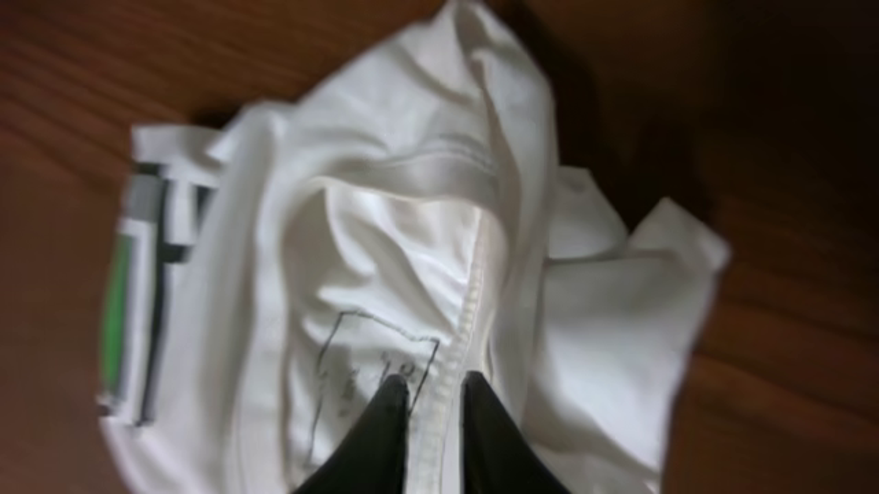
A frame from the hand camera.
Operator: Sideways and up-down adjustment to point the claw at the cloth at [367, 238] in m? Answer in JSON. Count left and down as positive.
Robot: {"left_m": 0.026, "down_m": -0.003}
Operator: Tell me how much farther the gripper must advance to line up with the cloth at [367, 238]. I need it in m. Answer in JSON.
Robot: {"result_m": 0.084}
